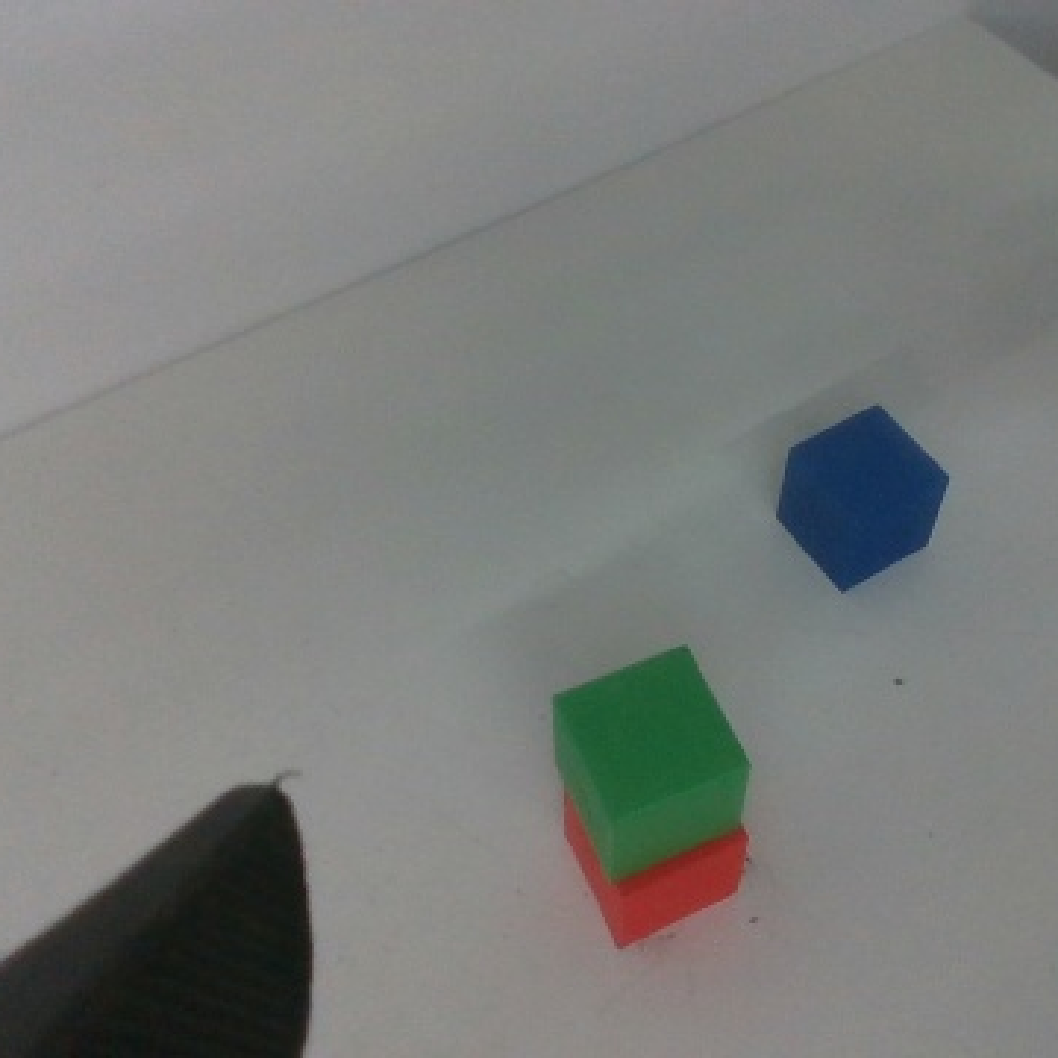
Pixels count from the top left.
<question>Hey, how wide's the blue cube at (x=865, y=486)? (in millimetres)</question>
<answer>69mm</answer>
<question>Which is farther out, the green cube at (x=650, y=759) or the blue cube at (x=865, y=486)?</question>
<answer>the blue cube</answer>
